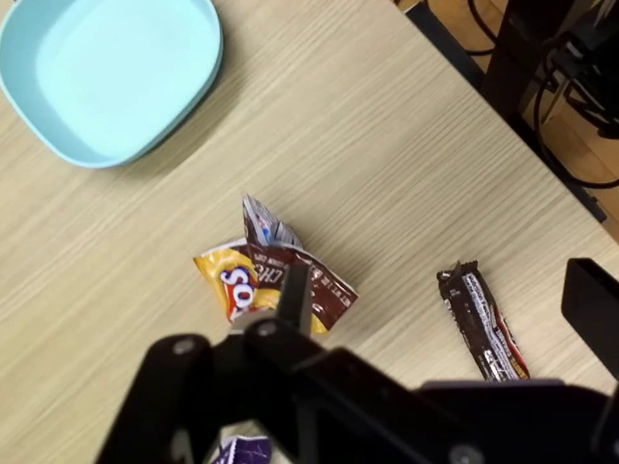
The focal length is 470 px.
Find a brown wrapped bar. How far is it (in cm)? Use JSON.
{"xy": [480, 321], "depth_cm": 35.3}
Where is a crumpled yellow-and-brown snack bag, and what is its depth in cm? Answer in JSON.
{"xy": [269, 270], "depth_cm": 34.1}
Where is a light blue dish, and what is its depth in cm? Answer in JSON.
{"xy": [115, 71], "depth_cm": 42.7}
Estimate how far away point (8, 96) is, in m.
0.406
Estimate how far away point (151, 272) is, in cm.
40.6
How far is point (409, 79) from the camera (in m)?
0.388
